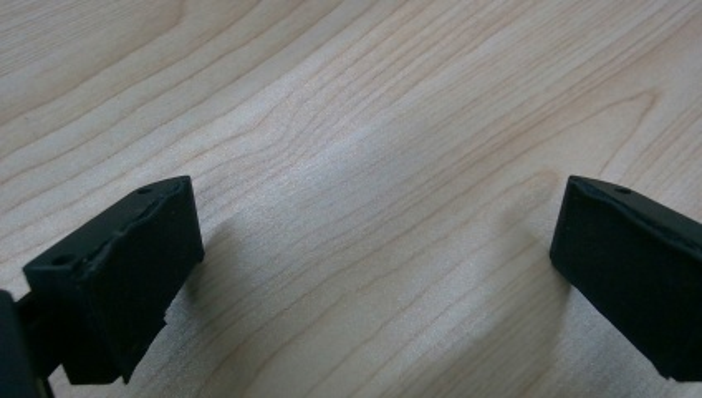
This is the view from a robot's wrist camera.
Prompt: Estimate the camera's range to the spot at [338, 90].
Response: 4.6 in.

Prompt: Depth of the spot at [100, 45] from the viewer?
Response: 4.8 in.

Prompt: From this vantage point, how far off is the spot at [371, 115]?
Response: 4.5 in.

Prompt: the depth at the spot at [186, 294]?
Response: 3.7 in.

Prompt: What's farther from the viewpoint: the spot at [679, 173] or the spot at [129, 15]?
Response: The spot at [129, 15].

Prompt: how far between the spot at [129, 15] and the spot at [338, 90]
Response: 3.2 in.

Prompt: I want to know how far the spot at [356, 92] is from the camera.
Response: 4.6 in.

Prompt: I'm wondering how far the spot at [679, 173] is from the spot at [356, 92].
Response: 4.0 in.

